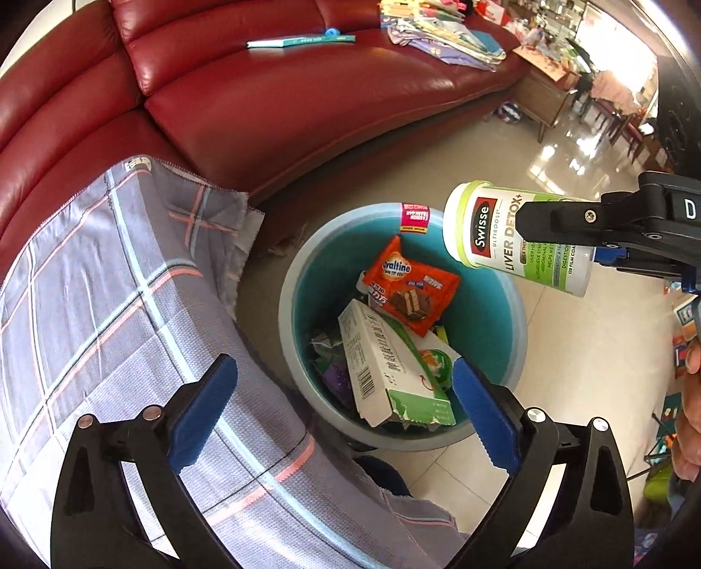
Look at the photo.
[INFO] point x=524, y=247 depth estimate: 11cm
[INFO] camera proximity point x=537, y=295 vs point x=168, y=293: point x=168, y=293
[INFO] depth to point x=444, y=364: 26cm
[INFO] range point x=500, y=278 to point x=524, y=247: 17cm
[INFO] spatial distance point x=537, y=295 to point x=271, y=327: 83cm
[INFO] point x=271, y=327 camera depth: 64cm
